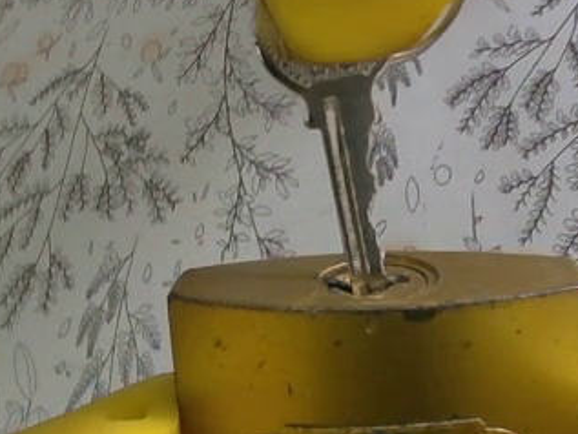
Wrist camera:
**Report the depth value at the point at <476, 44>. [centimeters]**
22.4 cm

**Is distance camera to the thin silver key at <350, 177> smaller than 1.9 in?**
No

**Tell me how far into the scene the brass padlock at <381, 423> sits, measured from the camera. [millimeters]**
77 mm

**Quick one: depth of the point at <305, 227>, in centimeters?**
23.6 cm

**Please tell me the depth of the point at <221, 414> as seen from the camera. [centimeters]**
8.1 cm

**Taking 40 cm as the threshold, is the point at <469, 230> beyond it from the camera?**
No

